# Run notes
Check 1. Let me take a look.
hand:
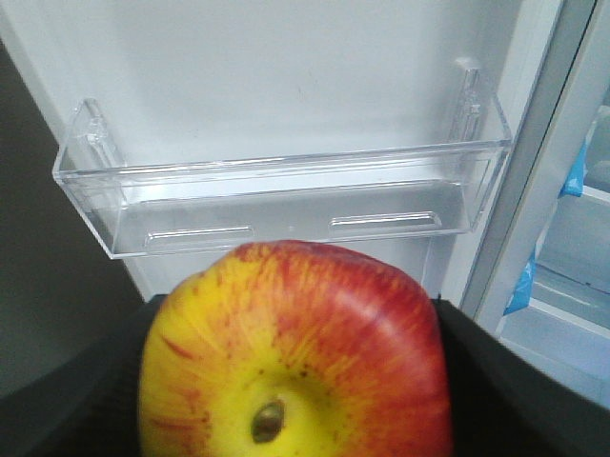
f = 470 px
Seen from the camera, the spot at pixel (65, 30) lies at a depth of 29.5 cm.
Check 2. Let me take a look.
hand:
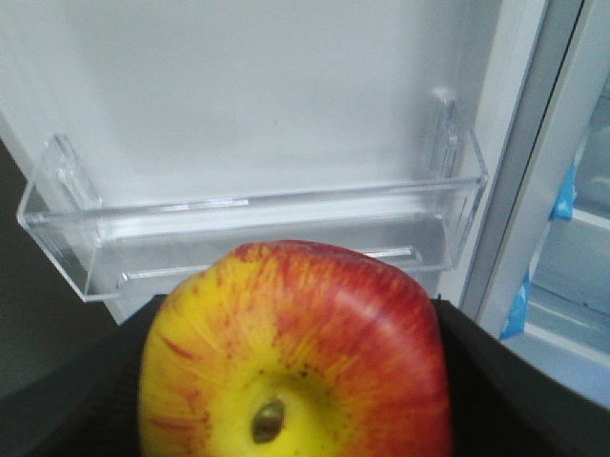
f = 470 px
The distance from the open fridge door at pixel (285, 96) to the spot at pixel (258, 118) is 2.3 cm.
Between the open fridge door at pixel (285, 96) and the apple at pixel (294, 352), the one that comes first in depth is the apple.
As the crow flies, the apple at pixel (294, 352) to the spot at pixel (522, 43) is 24.1 cm.
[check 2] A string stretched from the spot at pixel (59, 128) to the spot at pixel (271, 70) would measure 14.1 cm.
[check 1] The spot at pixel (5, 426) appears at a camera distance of 6.4 cm.
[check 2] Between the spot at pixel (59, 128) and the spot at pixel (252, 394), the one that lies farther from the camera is the spot at pixel (59, 128).
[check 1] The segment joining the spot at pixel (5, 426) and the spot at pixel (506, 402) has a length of 7.2 cm.
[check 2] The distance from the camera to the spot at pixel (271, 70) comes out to 28.0 cm.
